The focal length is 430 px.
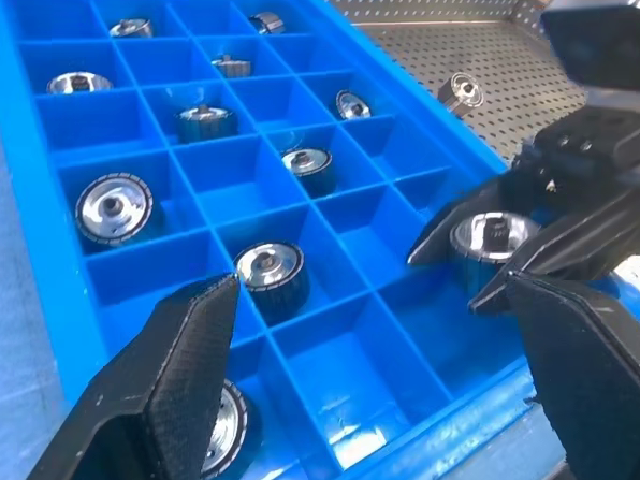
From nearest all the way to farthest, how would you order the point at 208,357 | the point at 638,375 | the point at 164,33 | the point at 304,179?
1. the point at 638,375
2. the point at 208,357
3. the point at 304,179
4. the point at 164,33

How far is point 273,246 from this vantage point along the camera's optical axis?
0.673ft

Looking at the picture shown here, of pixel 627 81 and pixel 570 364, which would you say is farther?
pixel 627 81

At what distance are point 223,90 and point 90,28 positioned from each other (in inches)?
4.63

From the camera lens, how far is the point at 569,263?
0.144 meters

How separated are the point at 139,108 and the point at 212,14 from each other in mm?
137

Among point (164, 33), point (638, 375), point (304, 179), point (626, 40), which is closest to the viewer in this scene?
point (638, 375)

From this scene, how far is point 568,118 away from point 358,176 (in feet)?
0.371

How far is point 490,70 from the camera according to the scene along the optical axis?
1.652 ft

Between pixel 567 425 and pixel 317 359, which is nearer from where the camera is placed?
pixel 567 425

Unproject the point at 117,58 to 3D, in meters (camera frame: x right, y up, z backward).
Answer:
(-0.125, 0.112, -0.261)

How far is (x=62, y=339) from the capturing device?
12.3 cm

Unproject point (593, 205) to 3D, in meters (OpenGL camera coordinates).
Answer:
(0.105, 0.013, -0.158)

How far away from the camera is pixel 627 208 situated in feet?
0.504

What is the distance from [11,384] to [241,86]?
203mm

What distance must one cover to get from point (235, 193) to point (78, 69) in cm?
13.0

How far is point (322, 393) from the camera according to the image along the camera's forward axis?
0.182 meters

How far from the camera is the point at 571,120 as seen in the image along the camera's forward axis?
0.183 meters

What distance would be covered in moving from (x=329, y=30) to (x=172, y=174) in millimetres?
185

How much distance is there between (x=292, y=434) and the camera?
159 mm

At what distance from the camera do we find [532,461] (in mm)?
185

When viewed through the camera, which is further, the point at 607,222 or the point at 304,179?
the point at 304,179

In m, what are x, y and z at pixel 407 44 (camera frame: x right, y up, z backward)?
(0.103, 0.230, -0.495)
